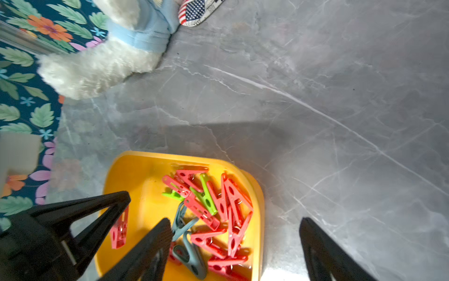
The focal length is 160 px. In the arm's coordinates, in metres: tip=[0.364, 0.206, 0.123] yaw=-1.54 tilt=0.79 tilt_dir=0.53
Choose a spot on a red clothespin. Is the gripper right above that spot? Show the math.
Red clothespin: pixel (118, 231)
Where the gripper would land: (272, 199)
Gap right in the picture ≈ -0.169 m
Gap up in the picture ≈ -0.035 m
Picture right, in the arm's axes = (cos(yaw), sin(yaw)) = (cos(-1.54), sin(-1.54)) = (0.031, -1.000)
Picture up, in the arm's axes = (-sin(yaw), cos(yaw)) = (1.000, 0.031)
Move = gap right × picture right + gap up × picture up = -0.169 × (0.031, -1.000) + (-0.035) × (1.000, 0.031) = (-0.040, 0.168) m
Target = tip + move = (0.364, 0.206) + (-0.040, 0.168) = (0.324, 0.374) m
Distance to move = √((-0.040)² + 0.168²) = 0.173 m
Lined up (within 0.02 m)? 0.173 ≥ 0.02, so no
